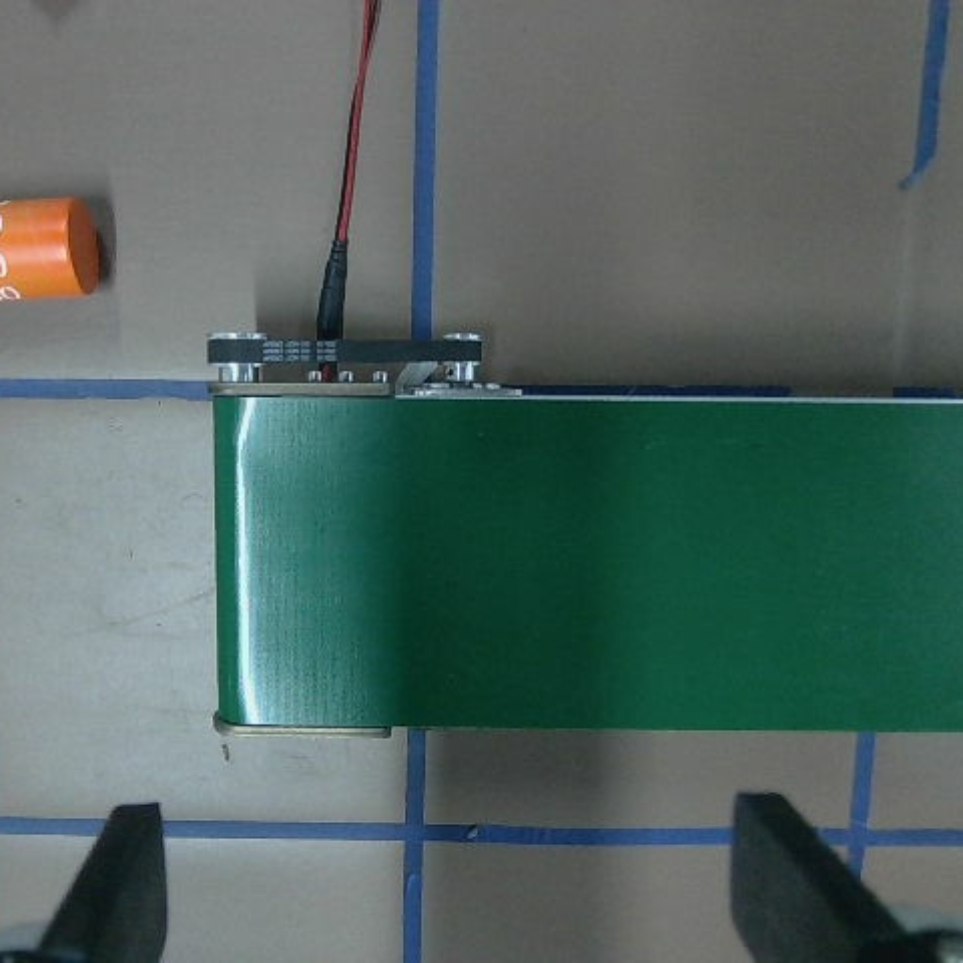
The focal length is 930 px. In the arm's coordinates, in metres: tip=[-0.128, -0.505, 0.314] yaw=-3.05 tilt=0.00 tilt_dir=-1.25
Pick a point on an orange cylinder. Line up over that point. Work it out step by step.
Orange cylinder: pixel (1, 251)
Spot straight below the gripper: (401, 553)
Error right in the picture ~ -0.179 m
Error up in the picture ~ 0.137 m
Picture right, in the arm's axes = (cos(yaw), sin(yaw)) = (cos(-3.05), sin(-3.05)) = (-0.996, -0.091)
Picture up, in the arm's axes = (-sin(yaw), cos(yaw)) = (0.091, -0.996)
Move = error right * picture right + error up * picture up = -0.179 * (-0.996, -0.091) + 0.137 * (0.091, -0.996) = (0.191, -0.120) m
Target = tip + move = (-0.128, -0.505) + (0.191, -0.120) = (0.063, -0.625) m
Length of the move = sqrt(0.191**2 + (-0.120)**2) = 0.226 m
Already lined up (within 0.02 m)? 0.226 >= 0.02, so no
